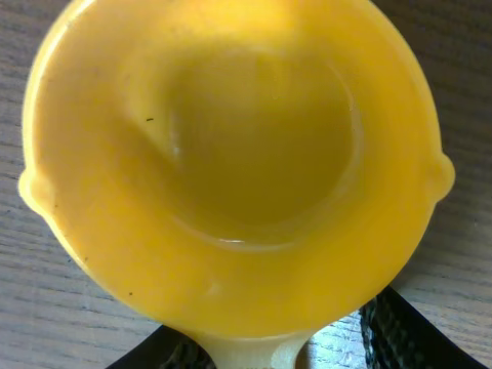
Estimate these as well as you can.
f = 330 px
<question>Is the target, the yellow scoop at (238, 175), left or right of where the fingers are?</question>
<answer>left</answer>
